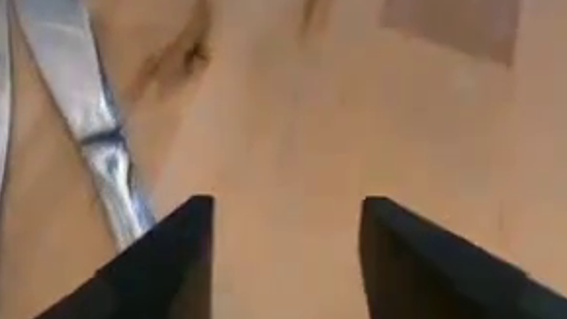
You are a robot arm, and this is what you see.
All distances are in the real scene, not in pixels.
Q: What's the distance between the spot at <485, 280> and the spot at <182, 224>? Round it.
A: 4 cm
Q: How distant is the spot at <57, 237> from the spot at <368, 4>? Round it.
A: 13 cm
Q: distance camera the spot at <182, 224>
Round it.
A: 9 cm
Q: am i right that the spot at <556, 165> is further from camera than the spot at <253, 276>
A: yep
